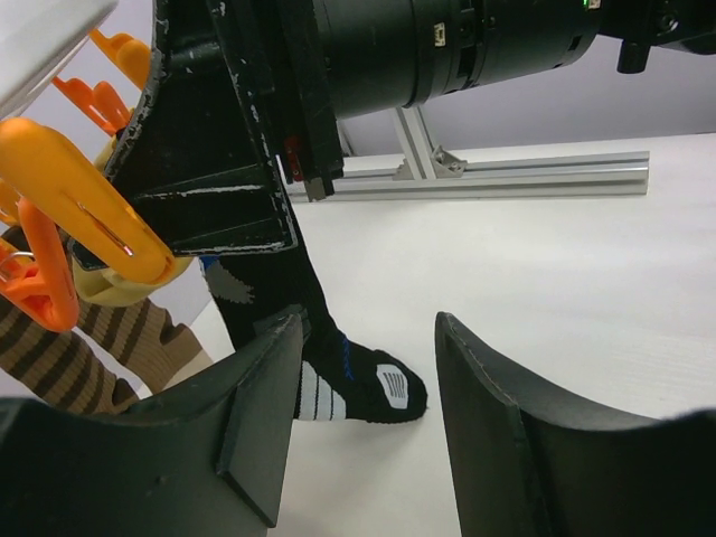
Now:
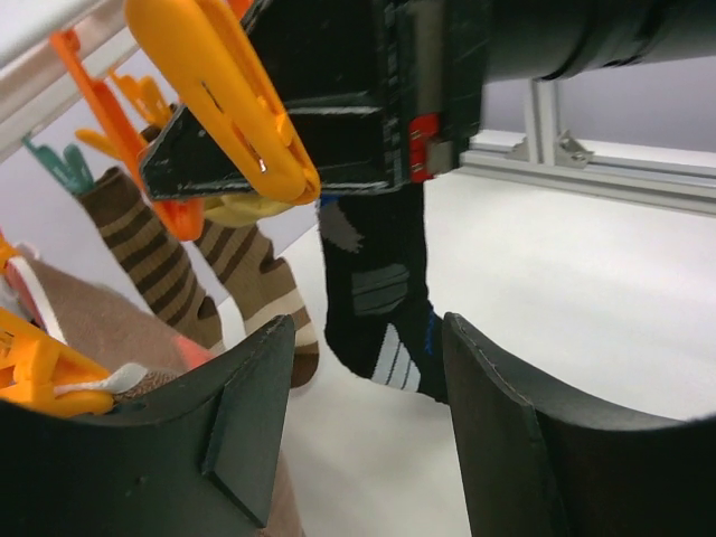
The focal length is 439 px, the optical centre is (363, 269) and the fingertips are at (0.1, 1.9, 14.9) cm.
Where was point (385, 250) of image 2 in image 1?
[277, 294]
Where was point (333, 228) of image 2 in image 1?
[222, 286]
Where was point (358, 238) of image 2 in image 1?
[248, 290]
